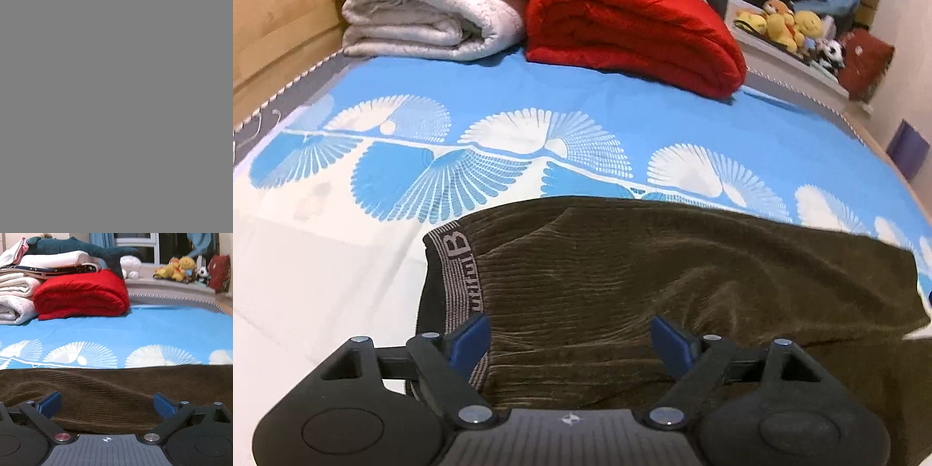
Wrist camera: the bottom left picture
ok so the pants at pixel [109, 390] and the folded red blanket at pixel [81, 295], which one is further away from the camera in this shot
That's the folded red blanket.

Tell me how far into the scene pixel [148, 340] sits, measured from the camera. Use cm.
Its depth is about 59.9 centimeters.

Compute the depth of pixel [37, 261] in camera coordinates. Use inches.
Close to 30.4 inches.

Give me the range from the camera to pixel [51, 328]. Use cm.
Somewhere near 73.7 centimeters.

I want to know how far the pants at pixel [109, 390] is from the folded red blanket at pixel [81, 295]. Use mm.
Roughly 573 millimeters.

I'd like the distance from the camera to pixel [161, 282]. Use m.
Maybe 1.143 meters.

